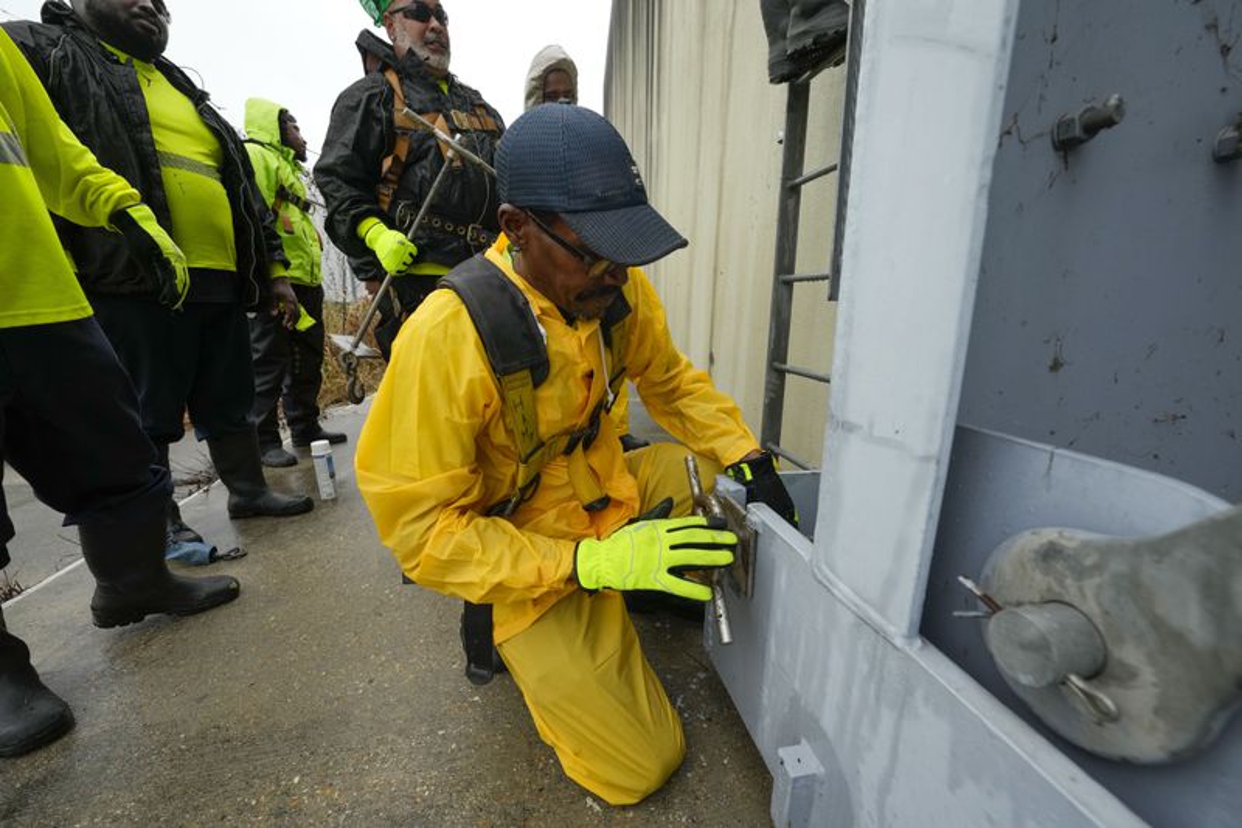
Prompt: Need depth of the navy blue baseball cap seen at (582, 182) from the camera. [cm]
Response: 90.3 cm.

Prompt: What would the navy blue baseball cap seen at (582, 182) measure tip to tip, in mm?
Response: 288 mm.

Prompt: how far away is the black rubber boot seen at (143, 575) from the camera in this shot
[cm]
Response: 121.7 cm.

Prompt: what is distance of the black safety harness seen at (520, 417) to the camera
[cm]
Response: 94.8 cm.

